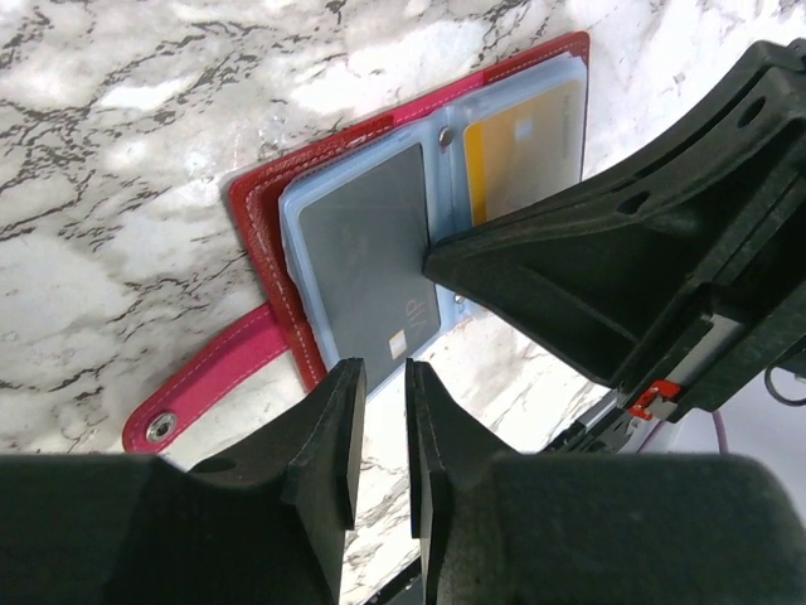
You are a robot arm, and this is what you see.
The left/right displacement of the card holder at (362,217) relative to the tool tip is 0.8cm to the left.
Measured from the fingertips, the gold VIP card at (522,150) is 10.3cm away.
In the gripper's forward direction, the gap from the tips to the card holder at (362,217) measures 4.5cm.
